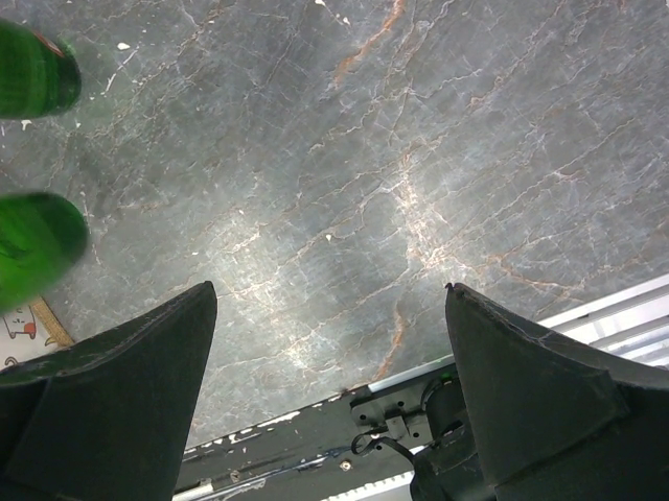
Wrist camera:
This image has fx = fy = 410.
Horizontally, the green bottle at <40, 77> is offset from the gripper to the left.
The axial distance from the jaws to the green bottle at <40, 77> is 196 millimetres.
